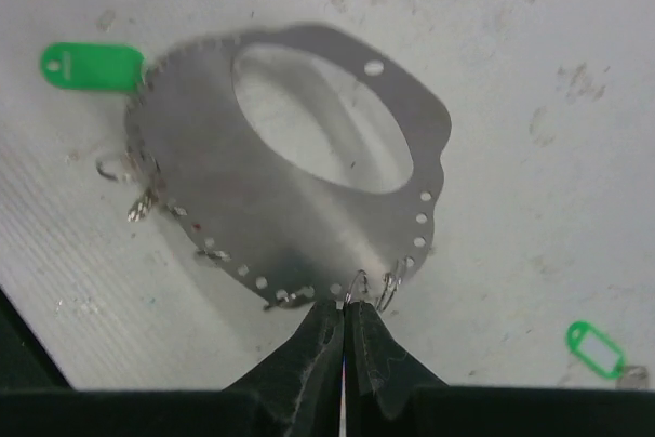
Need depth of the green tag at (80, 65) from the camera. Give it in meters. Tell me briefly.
That's 0.23 m.

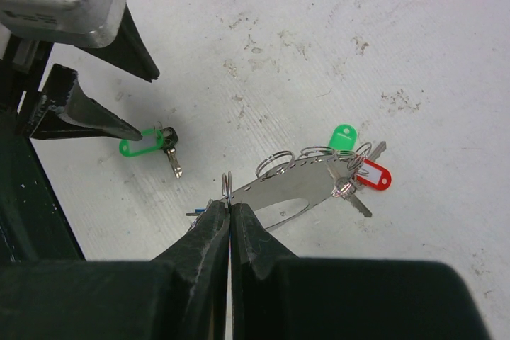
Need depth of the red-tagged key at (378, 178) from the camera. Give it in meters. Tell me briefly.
That's 0.29 m.

